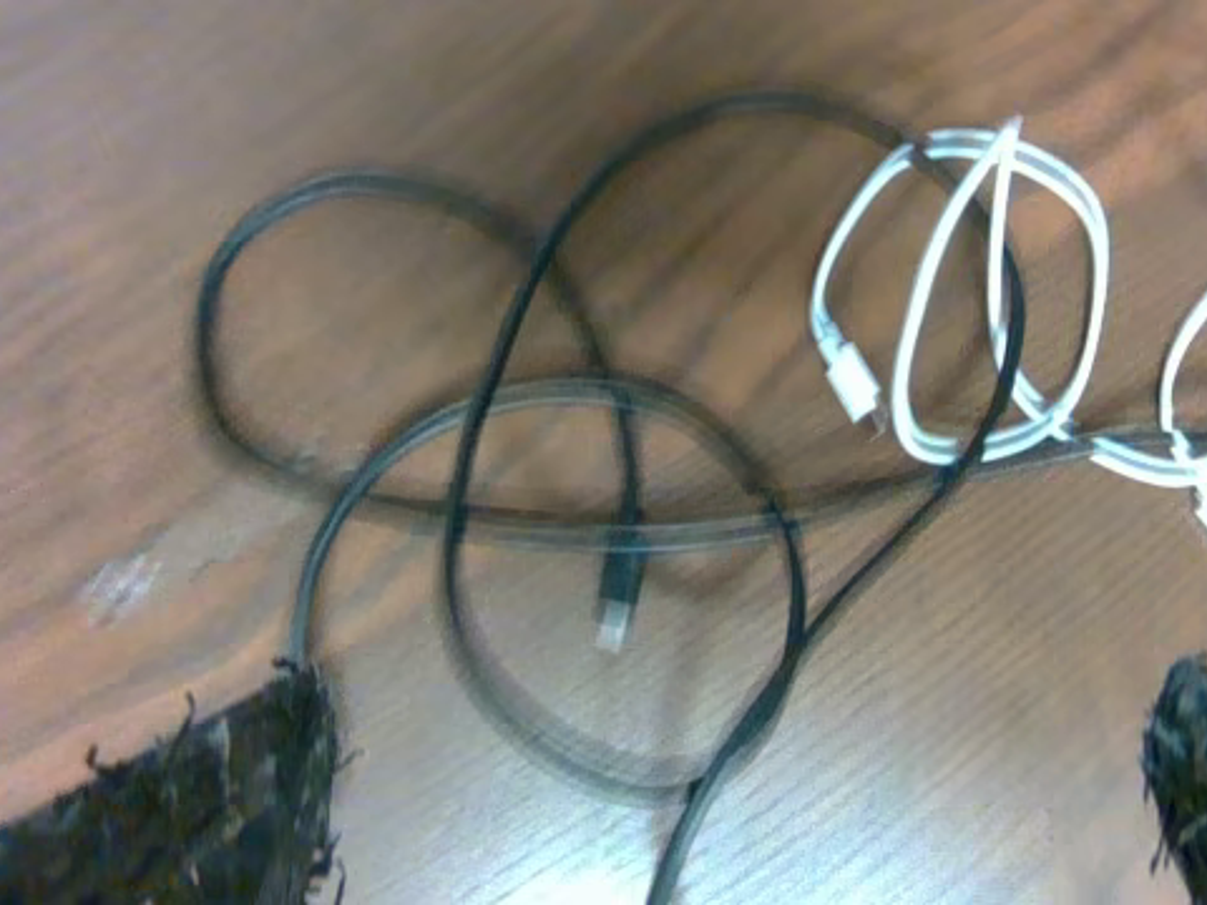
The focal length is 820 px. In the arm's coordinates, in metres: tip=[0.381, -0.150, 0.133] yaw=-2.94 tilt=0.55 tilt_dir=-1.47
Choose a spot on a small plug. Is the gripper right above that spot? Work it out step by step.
Small plug: pixel (622, 561)
Going straight down, the gripper lands at: (695, 630)
Offset right in the image ≈ -0.021 m
Offset up in the image ≈ 0.019 m
Image right, in the arm's axes = (cos(yaw), sin(yaw)) = (cos(-2.94), sin(-2.94)) = (-0.980, -0.200)
Image up, in the arm's axes = (-sin(yaw), cos(yaw)) = (0.200, -0.980)
Move = offset right · image right + offset up · image up = -0.021 · (-0.980, -0.200) + 0.019 · (0.200, -0.980) = (0.024, -0.014) m
Goal = tip + move = (0.381, -0.150) + (0.024, -0.014) = (0.405, -0.164) m
Distance to move = √(0.024² + (-0.014)²) = 0.028 m
Lined up (within 0.02 m)? 0.028 ≥ 0.02, so no
